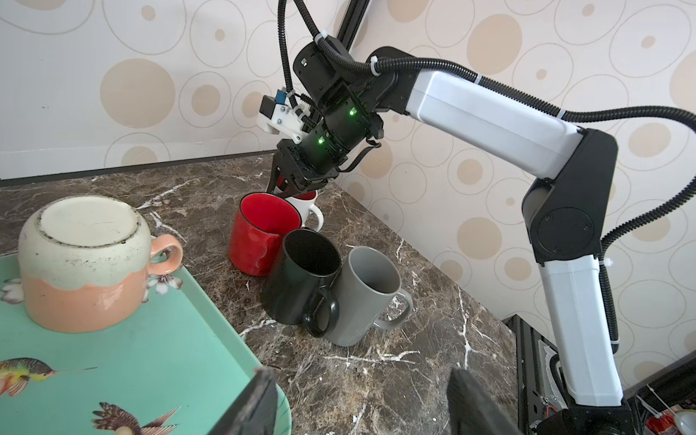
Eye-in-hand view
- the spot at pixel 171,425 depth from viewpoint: 25.7 centimeters.
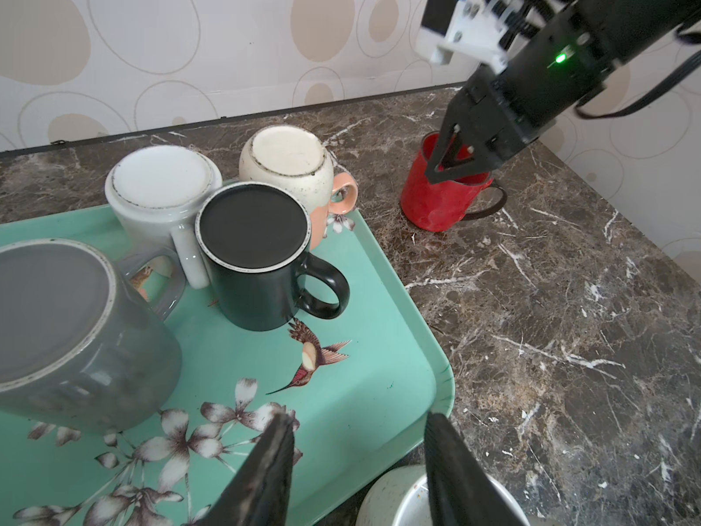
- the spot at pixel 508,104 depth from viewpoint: 22.5 centimeters.
